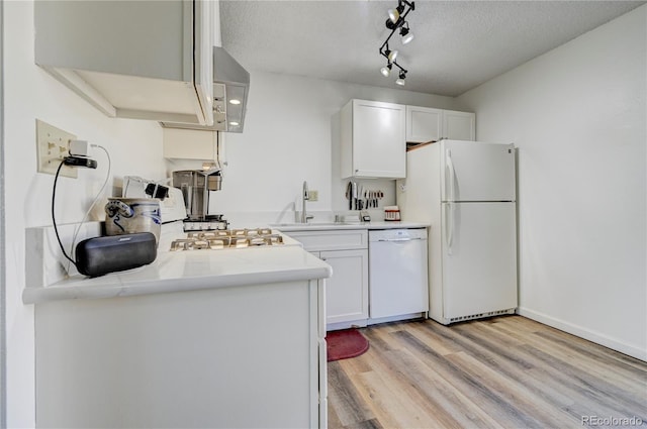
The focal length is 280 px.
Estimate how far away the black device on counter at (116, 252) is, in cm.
73.8
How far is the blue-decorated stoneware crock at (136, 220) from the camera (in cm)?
92.9
